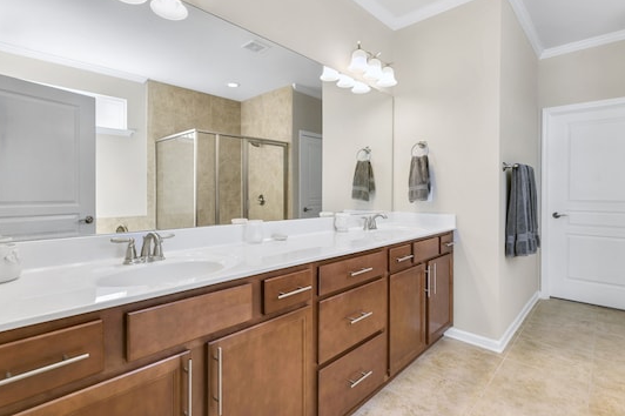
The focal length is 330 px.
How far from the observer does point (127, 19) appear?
4.36 ft

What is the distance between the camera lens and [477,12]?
2351 mm

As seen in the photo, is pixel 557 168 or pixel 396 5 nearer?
pixel 396 5

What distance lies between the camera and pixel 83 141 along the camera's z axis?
4.00 feet

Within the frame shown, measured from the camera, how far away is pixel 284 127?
1.97 m

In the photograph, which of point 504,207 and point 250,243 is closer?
point 250,243

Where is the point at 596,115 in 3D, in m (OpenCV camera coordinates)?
(2.68, -0.87, 3.15)

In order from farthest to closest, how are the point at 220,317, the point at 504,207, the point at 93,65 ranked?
the point at 504,207 > the point at 93,65 > the point at 220,317

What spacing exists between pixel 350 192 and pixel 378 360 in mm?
1180

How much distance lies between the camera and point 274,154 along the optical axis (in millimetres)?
1910

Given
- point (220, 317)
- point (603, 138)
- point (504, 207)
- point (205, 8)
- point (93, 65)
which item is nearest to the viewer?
point (220, 317)

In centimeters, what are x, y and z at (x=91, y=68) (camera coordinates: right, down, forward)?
(-85, -54, 124)

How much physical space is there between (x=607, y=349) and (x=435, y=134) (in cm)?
192

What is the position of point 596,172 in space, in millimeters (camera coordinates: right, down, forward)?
(2686, -344, 3177)

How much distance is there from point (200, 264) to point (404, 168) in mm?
1945

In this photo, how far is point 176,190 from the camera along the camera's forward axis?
1.52m

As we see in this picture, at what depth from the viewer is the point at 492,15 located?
2285 mm

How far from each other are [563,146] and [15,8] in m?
4.15

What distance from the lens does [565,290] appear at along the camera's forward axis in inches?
135

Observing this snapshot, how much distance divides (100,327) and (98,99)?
913mm

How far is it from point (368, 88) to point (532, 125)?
180 cm

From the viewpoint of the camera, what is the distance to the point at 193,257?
1.34 m

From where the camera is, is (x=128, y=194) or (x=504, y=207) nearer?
(x=128, y=194)
